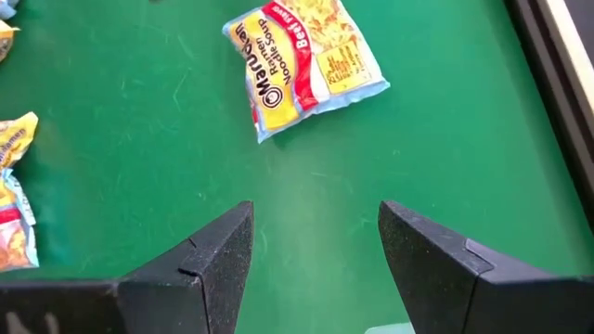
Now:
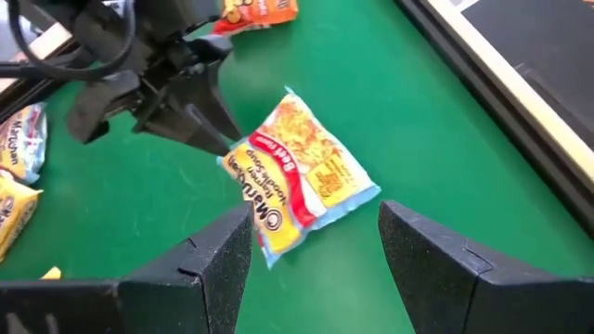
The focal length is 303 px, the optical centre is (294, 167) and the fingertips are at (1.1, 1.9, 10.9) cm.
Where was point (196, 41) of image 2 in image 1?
out of view
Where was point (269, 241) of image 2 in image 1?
[264, 118]
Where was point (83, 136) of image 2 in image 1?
out of view
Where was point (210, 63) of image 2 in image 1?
out of view
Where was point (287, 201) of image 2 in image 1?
[292, 80]
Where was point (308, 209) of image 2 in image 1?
[312, 91]
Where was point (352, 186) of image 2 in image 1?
[361, 77]
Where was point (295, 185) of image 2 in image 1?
[304, 64]
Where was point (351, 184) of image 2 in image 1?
[361, 74]
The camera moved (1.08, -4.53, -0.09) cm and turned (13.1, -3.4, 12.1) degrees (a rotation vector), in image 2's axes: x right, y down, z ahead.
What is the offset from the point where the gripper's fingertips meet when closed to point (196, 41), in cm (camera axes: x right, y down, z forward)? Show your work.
Same point in image 1: out of view, so can't triangulate
Depth ≈ 29.3 cm
Right of the camera ≈ -9.6 cm
Down from the camera ≈ -12.3 cm
From the fingertips = (right, down, depth) - fingertips = (-9.6, -12.3, 29.3) - (1.1, 1.9, 10.9) = (-10.7, -14.2, 18.4) cm
Would closing now pinch that exact spot? no
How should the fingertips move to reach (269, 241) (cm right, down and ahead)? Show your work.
Same point in image 1: (264, 118)
Lens distortion: small
With the camera's turn undone = (264, 118) rotated by (-13.1, 3.4, -12.1) degrees = (280, 193)
Disparity in y = 193 - 241 = -48 px
Pixels from centre = 193 - 167 = 26 px
Depth = (focal length × move down - pixels from centre × move ahead) / disparity = (303 × (-4.53) - 26 × (-0.09)) / (-48) = (-1372.59 - (-2.34)) / (-48) = -1370.25 / (-48) = 28.5 cm
Right of the camera = (x - centre x) × depth / focal length = (269 - 294) × 28.5 / 303 = -2.4 cm
Down from the camera = (y - centre y) × depth / focal length = (241 - 167) × 28.5 / 303 = 7.0 cm
From the fingertips = (right, down, depth) - fingertips = (-2.4, 7.0, 28.5) - (1.1, 1.9, 10.9) = (-3.5, 5.1, 17.6) cm
Would closing now pinch that exact spot? no
